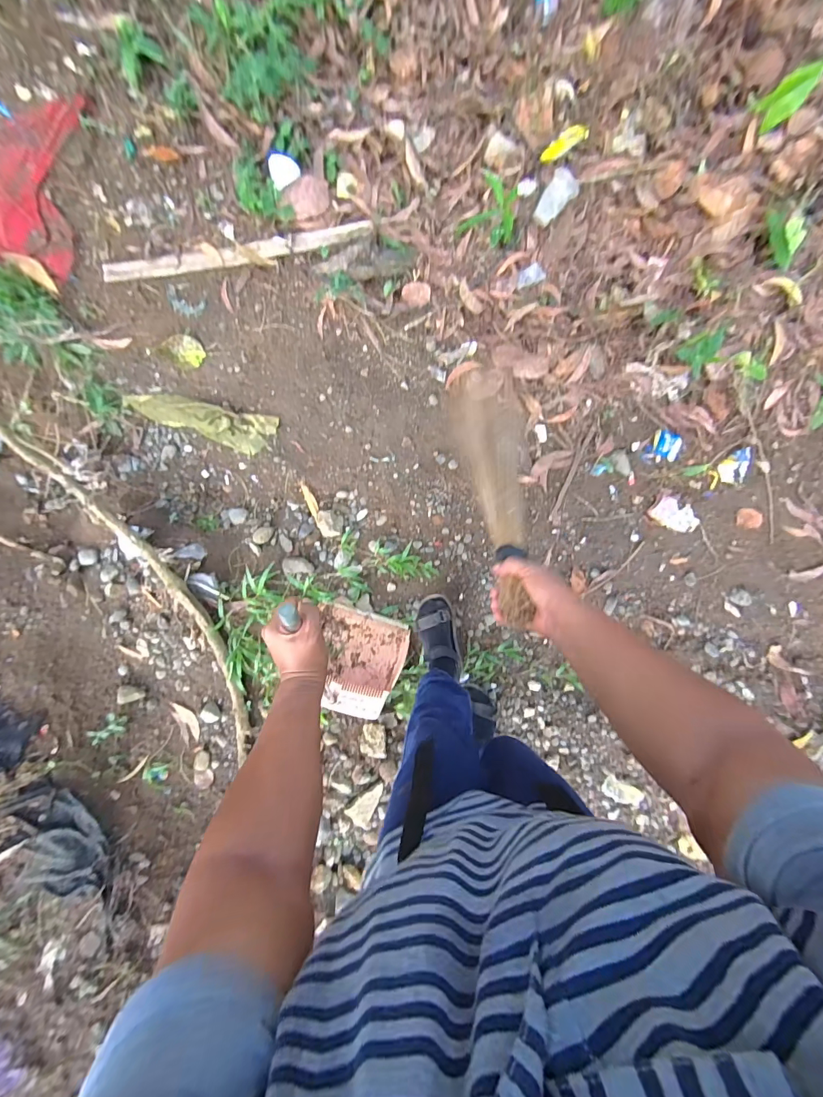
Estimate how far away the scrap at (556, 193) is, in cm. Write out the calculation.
Endpoints: (570, 171), (539, 226)
Actual size: about 16.0 cm
Apparent size = sqrt((570 - 539)^2 + (226 - 171)^2) = 63 px
Focal length: about 420 px
Depth = focal length * actual size / apparent size = 420 * 16.0 / 63 = 106.7 cm
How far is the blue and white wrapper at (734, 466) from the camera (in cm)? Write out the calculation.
Endpoints: (734, 451), (734, 484)
Actual size: about 9.1 cm
Apparent size = 484 - 451 = 33 px
Depth = focal length * actual size / apparent size = 420 * 9.1 / 33 = 115.8 cm
